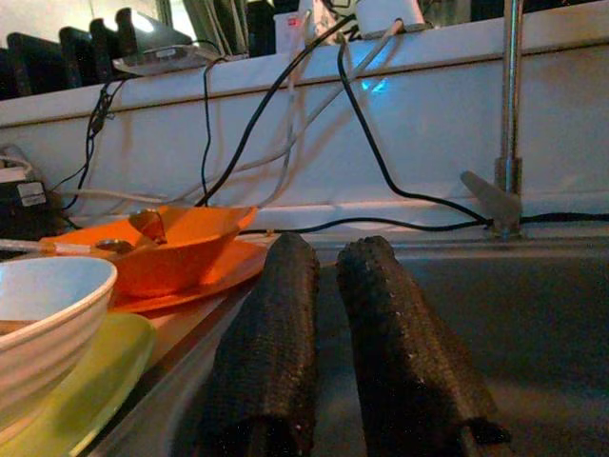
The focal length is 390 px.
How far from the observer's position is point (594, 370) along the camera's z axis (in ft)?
1.225

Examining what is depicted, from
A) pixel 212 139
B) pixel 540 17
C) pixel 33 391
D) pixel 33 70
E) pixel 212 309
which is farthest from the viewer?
pixel 33 70

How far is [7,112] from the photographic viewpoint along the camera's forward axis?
620 millimetres

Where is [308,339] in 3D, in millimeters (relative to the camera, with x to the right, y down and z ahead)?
(1, 19, 65)

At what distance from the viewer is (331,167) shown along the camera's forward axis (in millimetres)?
488

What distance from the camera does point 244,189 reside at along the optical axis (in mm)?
526

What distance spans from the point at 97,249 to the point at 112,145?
0.290 m

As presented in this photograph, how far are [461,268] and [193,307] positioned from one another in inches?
10.55

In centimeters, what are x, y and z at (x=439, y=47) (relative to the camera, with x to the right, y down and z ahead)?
(14.9, -19.6, 41.8)

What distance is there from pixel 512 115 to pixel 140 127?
48.5 cm

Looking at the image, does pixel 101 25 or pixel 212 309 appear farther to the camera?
pixel 101 25

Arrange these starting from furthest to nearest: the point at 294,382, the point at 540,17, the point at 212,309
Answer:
the point at 540,17
the point at 212,309
the point at 294,382

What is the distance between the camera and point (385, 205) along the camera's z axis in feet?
1.557

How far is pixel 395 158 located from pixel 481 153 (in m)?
0.096

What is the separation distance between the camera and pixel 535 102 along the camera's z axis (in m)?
0.414

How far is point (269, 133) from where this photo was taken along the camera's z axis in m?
0.501

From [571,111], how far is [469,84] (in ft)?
0.365

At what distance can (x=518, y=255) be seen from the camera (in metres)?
0.382

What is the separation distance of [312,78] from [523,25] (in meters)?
0.231

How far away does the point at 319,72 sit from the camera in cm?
46.3

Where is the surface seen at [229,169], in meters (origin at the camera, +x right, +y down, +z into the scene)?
(-0.091, -0.066, 0.462)

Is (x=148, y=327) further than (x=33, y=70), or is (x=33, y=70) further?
(x=33, y=70)

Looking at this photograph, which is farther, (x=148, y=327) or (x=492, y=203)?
(x=492, y=203)
